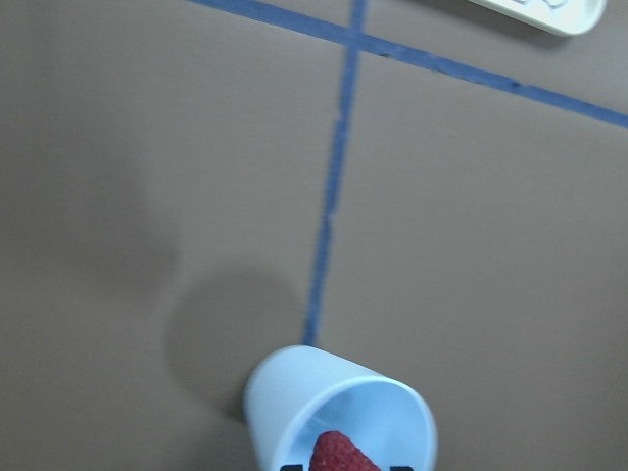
Q1. Please give distance of the surface at [505, 298] from the red strawberry at [343, 463].
(A) 45.9 cm
(B) 22.3 cm
A1. (B)

Q2. Quick one: depth of the surface at [12, 430]?
(A) 13.7 cm
(B) 34.7 cm
(C) 21.8 cm
(D) 8.6 cm
A2. (C)

Q3. I'm trying to figure out if the surface at [431, 201] or the red strawberry at [343, 463] is closer to the camera. Which?
(A) the red strawberry at [343, 463]
(B) the surface at [431, 201]
A3. (A)

Q4. how far between the surface at [415, 85] and the surface at [569, 131]
(A) 6.4 cm
(B) 13.9 cm
A4. (B)

